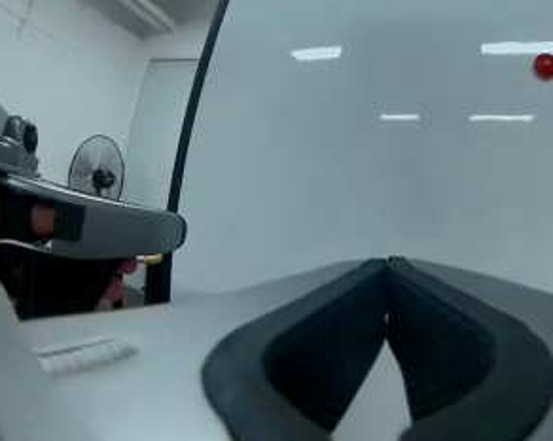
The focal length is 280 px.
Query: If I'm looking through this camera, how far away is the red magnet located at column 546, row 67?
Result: 7.3 inches
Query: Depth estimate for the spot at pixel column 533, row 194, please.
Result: 8.6 inches
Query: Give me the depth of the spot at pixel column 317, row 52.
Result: 12.6 inches
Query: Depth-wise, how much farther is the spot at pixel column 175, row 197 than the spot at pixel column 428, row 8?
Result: 7.4 inches
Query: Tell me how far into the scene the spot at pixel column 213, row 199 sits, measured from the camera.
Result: 15.7 inches
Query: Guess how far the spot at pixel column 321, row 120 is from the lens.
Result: 12.7 inches
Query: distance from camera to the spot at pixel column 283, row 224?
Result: 13.8 inches
